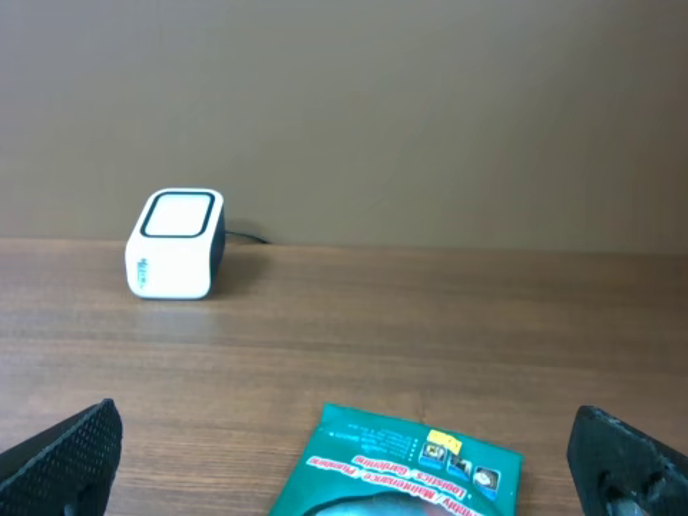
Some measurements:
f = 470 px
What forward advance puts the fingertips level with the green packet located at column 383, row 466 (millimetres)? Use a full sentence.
Only counting the approach direction, the green packet located at column 383, row 466 is forward of the fingertip plane by 131 millimetres.
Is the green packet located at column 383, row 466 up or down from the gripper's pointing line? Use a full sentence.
To aim directly at the green packet located at column 383, row 466, the end effector must shift, in its own frame, down.
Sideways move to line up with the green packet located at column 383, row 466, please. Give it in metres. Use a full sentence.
The lateral offset of the green packet located at column 383, row 466 from the gripper fingertips is 0.022 metres right.
